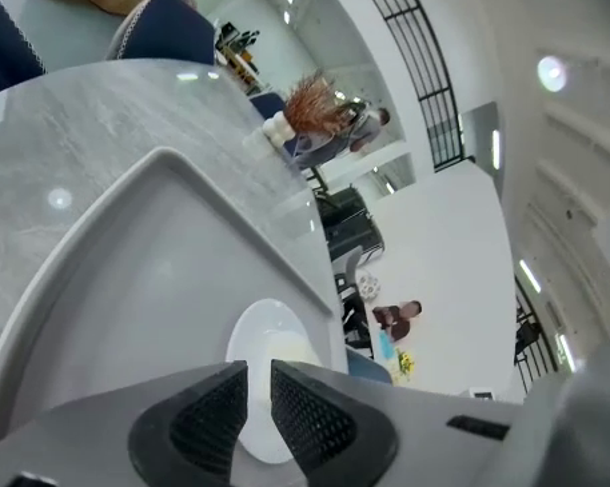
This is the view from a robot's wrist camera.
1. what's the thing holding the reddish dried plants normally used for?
displaying flowers or plants
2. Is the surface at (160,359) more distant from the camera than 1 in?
yes
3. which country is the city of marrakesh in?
marrakesh is in morocco.
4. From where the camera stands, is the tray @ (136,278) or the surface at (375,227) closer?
The tray @ (136,278).
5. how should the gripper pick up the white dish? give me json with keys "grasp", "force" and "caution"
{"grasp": "pinch it by the rim", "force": "gentle but firm", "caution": "keep it level and don't knock it against the tray"}
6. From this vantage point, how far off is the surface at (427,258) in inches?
About 114.8 in from the camera.
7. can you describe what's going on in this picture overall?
a gripper with two dark ridged fingers is positioned over a white dish in a light grey tray on a shiny marbled table. behind it is a bright, white-walled room with a couple of people, some chairs and a vase of reddish dried plants. the whole view is tilted and a bit warped, like it's from a wide-angle lens.
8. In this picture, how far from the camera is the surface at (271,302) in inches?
Maybe 8.4 in.
